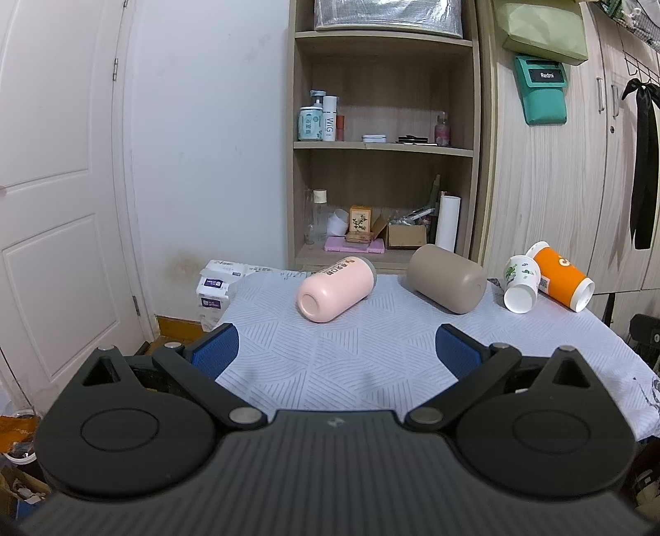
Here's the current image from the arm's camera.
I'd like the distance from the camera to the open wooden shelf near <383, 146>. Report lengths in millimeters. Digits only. 724
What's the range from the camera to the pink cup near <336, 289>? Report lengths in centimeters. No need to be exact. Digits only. 37
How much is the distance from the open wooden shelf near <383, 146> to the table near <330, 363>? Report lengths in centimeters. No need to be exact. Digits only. 58
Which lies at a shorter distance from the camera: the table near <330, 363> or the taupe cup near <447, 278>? table
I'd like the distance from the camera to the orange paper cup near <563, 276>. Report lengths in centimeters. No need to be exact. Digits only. 41
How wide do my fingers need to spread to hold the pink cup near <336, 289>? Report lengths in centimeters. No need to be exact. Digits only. 6
